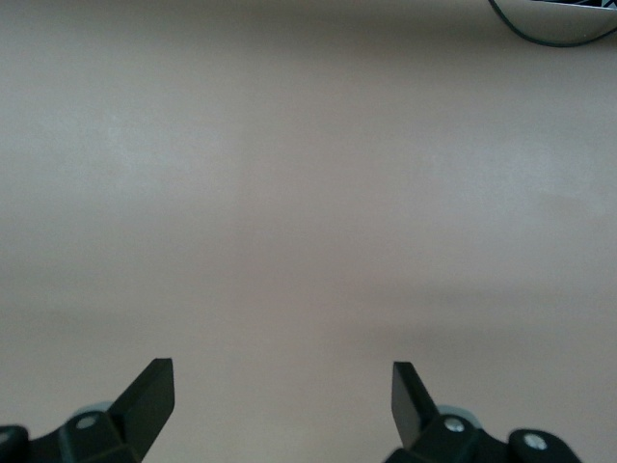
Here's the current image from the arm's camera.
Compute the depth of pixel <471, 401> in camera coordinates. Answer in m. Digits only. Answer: 0.604
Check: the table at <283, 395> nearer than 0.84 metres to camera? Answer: Yep
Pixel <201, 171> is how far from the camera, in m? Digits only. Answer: 0.558
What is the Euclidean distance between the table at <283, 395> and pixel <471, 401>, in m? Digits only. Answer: 0.306
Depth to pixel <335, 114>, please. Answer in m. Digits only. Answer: 0.562
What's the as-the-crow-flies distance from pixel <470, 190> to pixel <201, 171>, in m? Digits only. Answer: 0.414
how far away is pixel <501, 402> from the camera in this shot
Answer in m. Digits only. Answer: 0.606
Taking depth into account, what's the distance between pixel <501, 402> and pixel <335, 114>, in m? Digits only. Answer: 0.536
